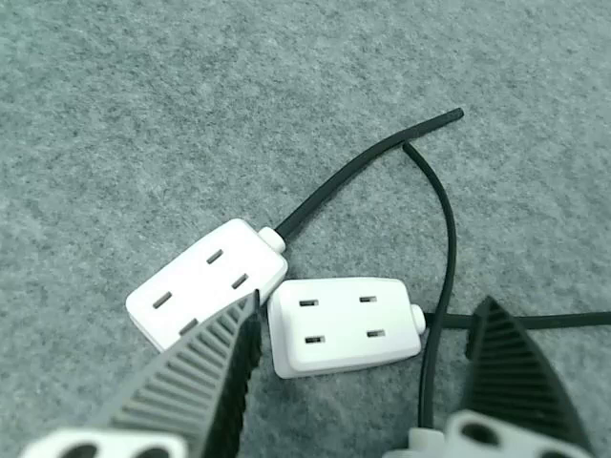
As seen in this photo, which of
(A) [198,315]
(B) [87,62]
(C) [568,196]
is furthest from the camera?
(C) [568,196]

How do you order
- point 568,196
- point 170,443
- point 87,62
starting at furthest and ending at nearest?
point 568,196
point 87,62
point 170,443

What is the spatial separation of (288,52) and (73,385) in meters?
0.175

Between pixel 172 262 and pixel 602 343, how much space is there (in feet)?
0.589

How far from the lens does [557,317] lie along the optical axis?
0.584 feet

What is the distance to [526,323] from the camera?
0.175 m

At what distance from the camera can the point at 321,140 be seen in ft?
0.656

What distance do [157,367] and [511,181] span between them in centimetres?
18.9

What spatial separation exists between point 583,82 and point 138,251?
26.8 centimetres

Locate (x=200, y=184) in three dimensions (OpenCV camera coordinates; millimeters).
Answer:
(-42, -19, 178)

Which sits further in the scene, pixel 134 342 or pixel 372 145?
pixel 372 145

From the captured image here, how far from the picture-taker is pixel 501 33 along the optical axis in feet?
0.866

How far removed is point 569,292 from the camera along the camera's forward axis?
0.626ft

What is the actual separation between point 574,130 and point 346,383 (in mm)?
192

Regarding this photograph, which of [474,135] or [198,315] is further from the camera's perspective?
[474,135]

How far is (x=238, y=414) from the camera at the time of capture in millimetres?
95

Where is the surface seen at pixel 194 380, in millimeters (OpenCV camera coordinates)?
(-21, 30, 85)

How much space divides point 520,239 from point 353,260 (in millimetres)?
81

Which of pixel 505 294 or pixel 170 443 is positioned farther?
pixel 505 294

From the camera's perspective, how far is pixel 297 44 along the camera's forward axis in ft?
0.734

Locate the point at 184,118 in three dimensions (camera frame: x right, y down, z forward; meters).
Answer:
(-0.052, -0.049, 0.190)

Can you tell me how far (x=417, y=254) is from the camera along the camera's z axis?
184mm

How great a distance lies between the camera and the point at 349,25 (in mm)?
239
